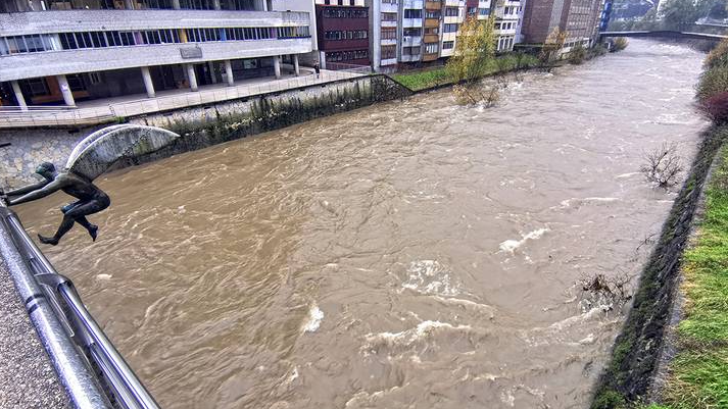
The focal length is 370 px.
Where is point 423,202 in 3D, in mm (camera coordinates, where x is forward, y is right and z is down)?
(17439, 2798, -94)

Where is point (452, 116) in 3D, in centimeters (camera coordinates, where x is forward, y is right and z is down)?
(3201, 771, -761)

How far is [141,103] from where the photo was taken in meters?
23.7

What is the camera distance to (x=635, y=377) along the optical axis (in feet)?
24.0

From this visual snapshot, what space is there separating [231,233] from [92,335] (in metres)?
12.3

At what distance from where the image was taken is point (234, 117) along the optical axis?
2637 centimetres

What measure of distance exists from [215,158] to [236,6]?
1735cm

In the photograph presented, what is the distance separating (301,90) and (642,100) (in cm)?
3225

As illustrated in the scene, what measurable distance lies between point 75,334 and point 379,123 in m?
28.1

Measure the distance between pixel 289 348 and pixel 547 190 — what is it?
567 inches

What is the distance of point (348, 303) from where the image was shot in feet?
37.6

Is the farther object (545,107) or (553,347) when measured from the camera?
(545,107)

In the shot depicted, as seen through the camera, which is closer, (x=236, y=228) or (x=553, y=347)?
(x=553, y=347)

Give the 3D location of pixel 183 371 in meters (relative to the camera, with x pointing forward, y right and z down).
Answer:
(9.53, -4.63, 4.29)

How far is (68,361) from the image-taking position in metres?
2.93

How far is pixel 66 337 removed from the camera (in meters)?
3.22

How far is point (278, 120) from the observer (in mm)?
29046

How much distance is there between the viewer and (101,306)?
38.2 ft

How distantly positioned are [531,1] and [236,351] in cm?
7683

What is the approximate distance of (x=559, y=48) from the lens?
56951 millimetres

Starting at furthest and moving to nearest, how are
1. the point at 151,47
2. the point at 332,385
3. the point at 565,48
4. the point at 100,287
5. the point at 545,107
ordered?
the point at 565,48 → the point at 545,107 → the point at 151,47 → the point at 100,287 → the point at 332,385

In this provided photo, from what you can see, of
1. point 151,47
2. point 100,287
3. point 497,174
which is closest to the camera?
point 100,287

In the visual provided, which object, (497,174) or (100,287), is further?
(497,174)
